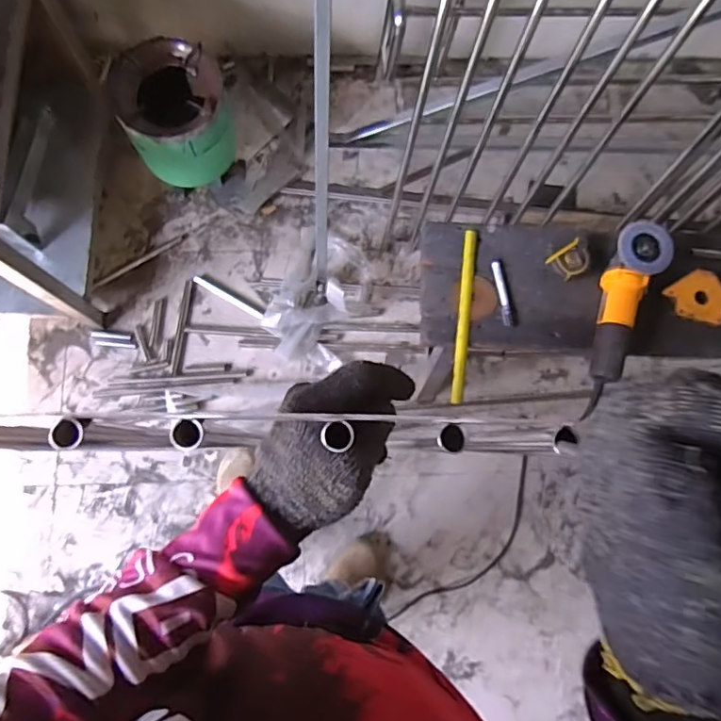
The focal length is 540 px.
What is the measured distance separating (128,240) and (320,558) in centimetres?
92.0

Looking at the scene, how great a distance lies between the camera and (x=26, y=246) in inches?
45.67

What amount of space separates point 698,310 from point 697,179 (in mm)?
321

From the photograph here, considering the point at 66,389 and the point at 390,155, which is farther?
the point at 390,155

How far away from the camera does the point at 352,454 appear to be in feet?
1.121

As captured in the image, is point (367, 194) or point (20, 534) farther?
point (367, 194)

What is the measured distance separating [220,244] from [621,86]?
3.132 feet

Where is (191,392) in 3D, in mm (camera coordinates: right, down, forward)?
(-415, 78, 1315)

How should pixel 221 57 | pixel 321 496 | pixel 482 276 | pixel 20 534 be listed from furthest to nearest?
pixel 221 57, pixel 20 534, pixel 482 276, pixel 321 496

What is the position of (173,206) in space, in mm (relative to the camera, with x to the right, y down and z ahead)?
(-489, -403, 1385)

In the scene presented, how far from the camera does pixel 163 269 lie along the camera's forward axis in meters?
1.363

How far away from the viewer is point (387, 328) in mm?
1416

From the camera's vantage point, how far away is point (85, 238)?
121.4 centimetres

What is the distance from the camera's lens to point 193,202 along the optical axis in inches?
54.84

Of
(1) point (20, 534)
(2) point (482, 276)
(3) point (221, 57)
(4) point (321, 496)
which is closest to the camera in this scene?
(4) point (321, 496)

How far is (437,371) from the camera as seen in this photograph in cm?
127.7

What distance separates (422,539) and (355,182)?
3.064 feet

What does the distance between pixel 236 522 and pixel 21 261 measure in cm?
82.7

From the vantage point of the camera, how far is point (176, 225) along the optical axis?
1389mm

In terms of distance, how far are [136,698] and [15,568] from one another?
1.106 m

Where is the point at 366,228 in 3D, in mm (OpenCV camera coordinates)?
(14, -353, 1432)

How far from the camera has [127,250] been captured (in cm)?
135.4
